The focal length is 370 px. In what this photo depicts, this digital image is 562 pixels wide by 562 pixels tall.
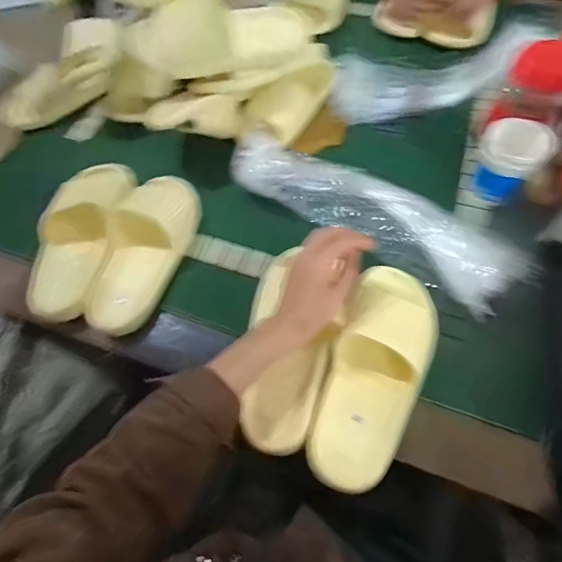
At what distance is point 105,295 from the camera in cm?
48.2

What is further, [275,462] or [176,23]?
[176,23]

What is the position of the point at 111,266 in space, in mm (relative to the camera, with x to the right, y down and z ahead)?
(-227, -20, 494)

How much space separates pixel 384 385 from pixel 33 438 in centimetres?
42.7

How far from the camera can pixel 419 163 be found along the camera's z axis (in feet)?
2.05

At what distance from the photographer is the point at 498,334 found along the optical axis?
18.06 inches

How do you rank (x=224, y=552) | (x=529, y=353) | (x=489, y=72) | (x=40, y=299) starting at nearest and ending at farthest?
(x=224, y=552) < (x=529, y=353) < (x=40, y=299) < (x=489, y=72)

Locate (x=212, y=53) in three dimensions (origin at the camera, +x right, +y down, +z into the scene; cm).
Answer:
(-14.3, -48.1, 77.9)

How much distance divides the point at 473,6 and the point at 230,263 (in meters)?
0.70

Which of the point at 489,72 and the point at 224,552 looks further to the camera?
the point at 489,72

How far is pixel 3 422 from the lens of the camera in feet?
1.46

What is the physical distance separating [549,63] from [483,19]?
311 millimetres

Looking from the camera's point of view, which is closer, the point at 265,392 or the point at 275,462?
the point at 265,392

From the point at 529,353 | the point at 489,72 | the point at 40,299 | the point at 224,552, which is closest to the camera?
the point at 224,552

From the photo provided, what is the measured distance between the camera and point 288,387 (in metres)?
0.41

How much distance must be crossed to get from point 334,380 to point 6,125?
875mm

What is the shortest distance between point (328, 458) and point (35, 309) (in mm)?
404

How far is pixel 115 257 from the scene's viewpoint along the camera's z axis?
49.6 centimetres

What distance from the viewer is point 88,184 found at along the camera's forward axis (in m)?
0.54

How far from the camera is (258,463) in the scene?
19.22 inches

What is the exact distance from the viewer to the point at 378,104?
2.271ft

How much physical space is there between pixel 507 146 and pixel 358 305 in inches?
12.05

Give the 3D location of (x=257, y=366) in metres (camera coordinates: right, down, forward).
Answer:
(-0.024, 0.088, 0.379)
